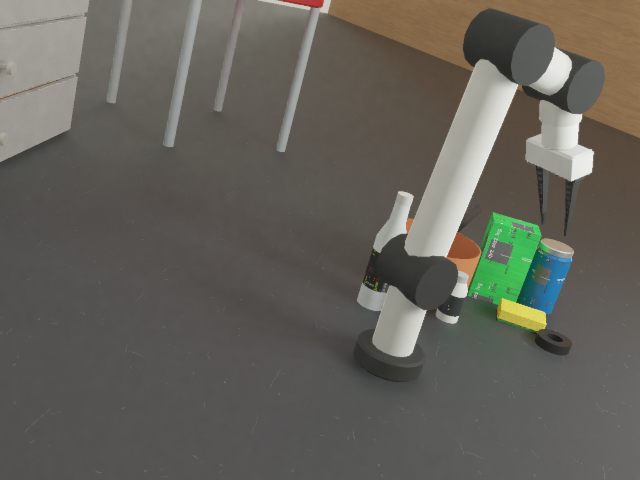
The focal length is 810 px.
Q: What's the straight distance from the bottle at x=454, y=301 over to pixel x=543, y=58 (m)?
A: 0.55
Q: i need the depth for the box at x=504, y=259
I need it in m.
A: 1.70
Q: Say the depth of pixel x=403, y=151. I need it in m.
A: 2.83
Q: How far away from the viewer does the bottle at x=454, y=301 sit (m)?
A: 1.57
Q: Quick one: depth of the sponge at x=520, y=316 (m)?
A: 1.64
